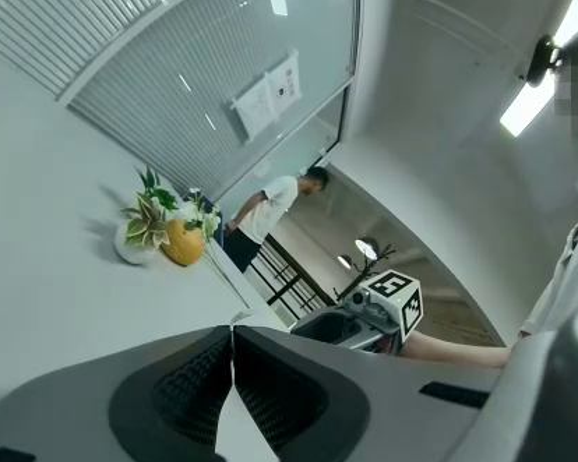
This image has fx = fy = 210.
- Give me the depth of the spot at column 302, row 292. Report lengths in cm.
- About 268.8 centimeters.
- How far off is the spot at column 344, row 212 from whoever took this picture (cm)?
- About 367.7 centimeters.
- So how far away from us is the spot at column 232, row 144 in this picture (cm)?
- About 112.6 centimeters.
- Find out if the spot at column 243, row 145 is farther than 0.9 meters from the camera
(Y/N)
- Y.
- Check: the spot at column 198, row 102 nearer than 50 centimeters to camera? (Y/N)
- N.
